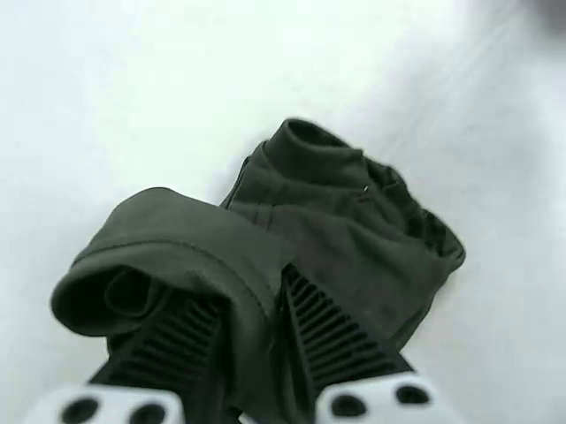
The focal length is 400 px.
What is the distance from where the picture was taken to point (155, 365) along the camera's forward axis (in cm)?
8.4

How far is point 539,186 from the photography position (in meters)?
0.177

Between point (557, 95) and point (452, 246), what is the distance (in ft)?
0.254

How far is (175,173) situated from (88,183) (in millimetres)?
45

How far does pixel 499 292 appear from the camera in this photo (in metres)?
0.187

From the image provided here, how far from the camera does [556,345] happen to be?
0.188m

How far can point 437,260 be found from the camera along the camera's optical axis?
0.173m

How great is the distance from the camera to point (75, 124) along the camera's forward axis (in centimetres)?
19.8

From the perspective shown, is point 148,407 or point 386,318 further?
point 386,318

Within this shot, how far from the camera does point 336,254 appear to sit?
17.1 cm

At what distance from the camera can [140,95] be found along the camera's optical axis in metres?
0.192

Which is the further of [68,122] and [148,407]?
[68,122]

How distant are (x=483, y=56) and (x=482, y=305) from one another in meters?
0.112

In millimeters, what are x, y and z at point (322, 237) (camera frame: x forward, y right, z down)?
(170, 20, 13)

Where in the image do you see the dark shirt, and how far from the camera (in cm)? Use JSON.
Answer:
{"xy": [354, 239], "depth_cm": 17.1}

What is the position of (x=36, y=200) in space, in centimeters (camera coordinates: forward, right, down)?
(20.8, -12.2, -0.3)

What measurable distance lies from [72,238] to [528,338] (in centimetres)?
22.9
